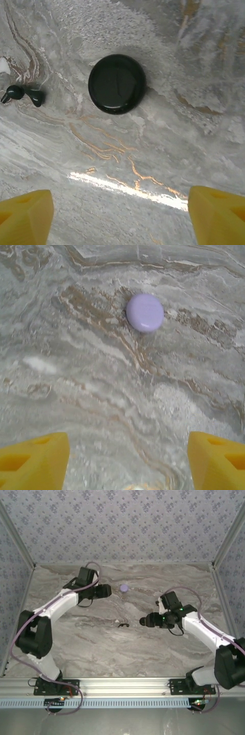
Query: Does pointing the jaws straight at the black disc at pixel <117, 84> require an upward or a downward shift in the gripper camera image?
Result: up
